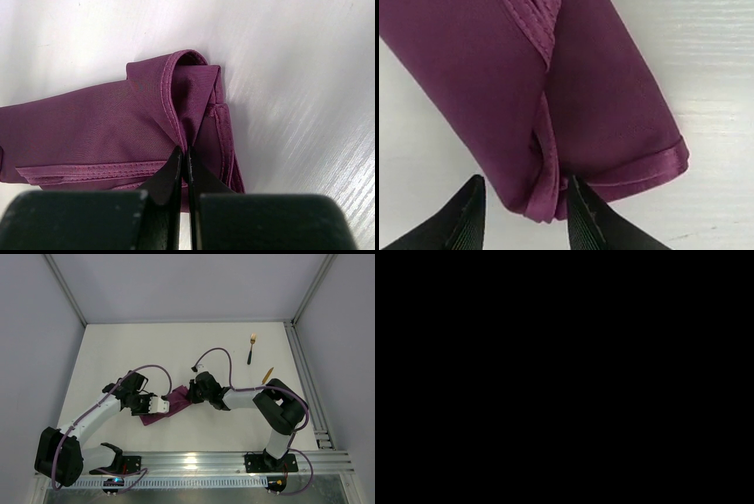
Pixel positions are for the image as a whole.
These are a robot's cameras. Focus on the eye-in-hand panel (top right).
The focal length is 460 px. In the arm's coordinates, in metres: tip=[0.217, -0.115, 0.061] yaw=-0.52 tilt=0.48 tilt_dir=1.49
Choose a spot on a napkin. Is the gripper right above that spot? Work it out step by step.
Napkin: at (487, 2)
Spot straight below the gripper: (551, 153)
Error right in the picture ≈ -0.022 m
Error up in the picture ≈ 0.054 m
Picture right, in the arm's axes = (cos(yaw), sin(yaw)) = (cos(-0.52), sin(-0.52)) = (0.868, -0.497)
Picture up, in the arm's axes = (-sin(yaw), cos(yaw)) = (0.497, 0.868)
Move = error right · picture right + error up · picture up = -0.022 · (0.868, -0.497) + 0.054 · (0.497, 0.868) = (0.008, 0.058) m
Goal = tip + move = (0.217, -0.115) + (0.008, 0.058) = (0.225, -0.057) m
Length of the move = √(0.008² + 0.058²) = 0.059 m
Lined up (within 0.02 m)? 0.059 ≥ 0.02, so no
